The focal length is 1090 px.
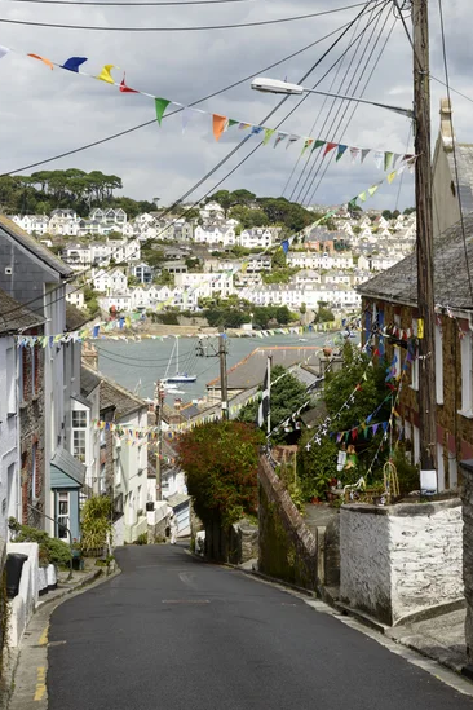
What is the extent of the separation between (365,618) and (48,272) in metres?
17.9

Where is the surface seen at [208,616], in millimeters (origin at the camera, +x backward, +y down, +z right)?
(-16276, 3918, -417)

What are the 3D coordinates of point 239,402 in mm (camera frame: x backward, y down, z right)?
(-67042, 2952, 199)

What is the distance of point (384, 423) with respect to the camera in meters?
27.1

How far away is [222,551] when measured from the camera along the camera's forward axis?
37.1 meters

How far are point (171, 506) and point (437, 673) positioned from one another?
189ft

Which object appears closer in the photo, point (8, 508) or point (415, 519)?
point (415, 519)

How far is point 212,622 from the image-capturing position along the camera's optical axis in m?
15.3

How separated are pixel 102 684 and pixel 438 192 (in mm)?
28893

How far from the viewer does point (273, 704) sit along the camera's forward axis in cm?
944

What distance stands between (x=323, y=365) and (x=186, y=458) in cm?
761

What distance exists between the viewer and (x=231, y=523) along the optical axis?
34485mm

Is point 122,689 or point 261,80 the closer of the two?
point 122,689

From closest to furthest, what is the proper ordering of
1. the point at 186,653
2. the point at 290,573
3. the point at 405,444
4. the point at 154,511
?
1. the point at 186,653
2. the point at 290,573
3. the point at 405,444
4. the point at 154,511

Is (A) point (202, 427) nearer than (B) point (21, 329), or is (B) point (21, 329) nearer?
(B) point (21, 329)

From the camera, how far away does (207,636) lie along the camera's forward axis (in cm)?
1363

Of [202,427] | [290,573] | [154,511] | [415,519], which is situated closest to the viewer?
[415,519]

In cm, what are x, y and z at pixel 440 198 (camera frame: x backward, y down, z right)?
(-3641, -522, 680)

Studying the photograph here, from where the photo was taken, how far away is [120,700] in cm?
962

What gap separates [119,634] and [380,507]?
392 cm

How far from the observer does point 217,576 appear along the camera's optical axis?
2818cm

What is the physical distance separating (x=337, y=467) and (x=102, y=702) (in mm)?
18910

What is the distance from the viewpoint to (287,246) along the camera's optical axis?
1851cm
